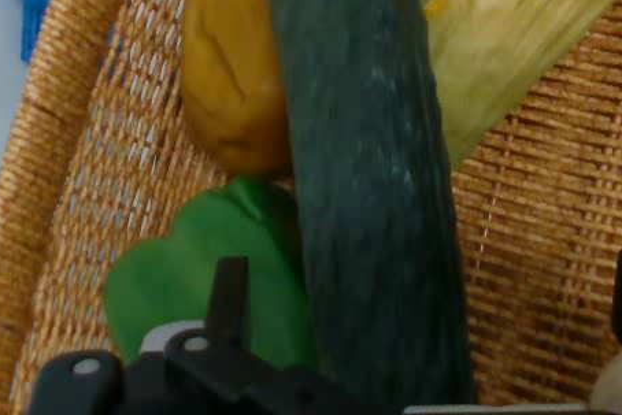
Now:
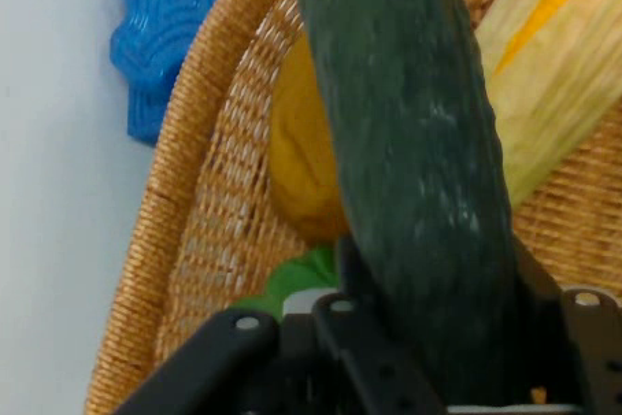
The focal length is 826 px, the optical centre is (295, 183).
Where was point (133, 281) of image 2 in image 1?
[3, 218]
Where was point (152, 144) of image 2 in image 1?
hidden
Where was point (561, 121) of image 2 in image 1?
[554, 16]
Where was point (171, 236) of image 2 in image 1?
[56, 162]
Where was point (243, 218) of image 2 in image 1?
[150, 145]
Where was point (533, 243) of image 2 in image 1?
[502, 177]
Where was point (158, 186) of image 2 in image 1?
[37, 97]
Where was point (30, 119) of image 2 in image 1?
out of view
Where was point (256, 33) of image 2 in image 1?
out of view
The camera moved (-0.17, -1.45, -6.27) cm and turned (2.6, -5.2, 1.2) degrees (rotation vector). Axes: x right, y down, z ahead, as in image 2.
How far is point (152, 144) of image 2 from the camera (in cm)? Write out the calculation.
Same point in image 1: hidden, so can't triangulate
Estimated depth ≈ 59.6 cm
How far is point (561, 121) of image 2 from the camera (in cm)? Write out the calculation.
Same point in image 1: (554, 16)
Lens distortion: small
Corrected for the turn = (554, 16) rotated by (-2.6, 5.2, -1.2) degrees = (633, 44)
Shift in y = 44 - 121 = -77 px
Pixels from centre = 44 - 183 = -139 px
Depth = (focal length × move down - pixels from centre × move ahead) / shift = (826 × (-1.45) - (-139) × (-6.27)) / (-77) = (-1197.7 - 871.53) / (-77) = -2069.23 / (-77) = 26.9 cm
